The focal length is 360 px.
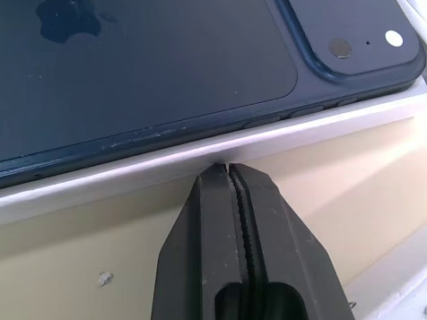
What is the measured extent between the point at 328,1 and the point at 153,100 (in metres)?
0.06

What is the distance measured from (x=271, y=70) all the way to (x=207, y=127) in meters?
0.03

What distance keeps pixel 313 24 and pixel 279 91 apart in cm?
2.5

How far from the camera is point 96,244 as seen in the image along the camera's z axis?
0.10 meters

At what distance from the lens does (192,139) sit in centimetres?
8.6

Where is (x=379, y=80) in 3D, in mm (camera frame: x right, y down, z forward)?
(48, -23, 103)

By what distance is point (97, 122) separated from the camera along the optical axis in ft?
0.26

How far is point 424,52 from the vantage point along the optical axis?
0.375 feet

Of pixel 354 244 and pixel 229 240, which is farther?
pixel 354 244

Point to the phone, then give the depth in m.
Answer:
[92, 55], 0.084 m

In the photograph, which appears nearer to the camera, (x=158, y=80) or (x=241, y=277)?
(x=241, y=277)

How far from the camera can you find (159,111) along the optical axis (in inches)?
3.27

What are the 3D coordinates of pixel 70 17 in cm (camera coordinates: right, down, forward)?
(-3.6, -3.6, 8.6)

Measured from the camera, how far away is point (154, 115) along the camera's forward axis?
0.08 m

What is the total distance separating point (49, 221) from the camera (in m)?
0.09

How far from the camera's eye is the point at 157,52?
8.8 centimetres
